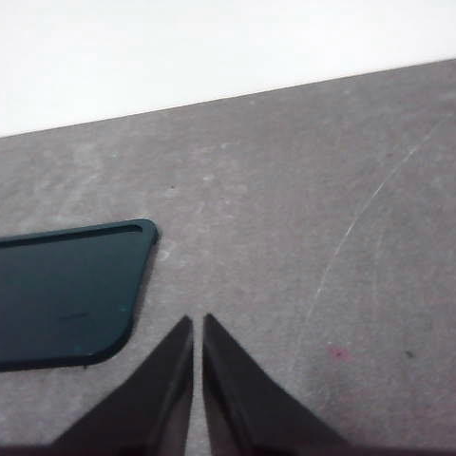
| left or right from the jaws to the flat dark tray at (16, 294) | Left. |
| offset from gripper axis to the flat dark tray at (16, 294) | Left by 5.8 inches, down by 4.3 inches. |
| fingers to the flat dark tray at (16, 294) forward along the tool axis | 8.1 inches. |
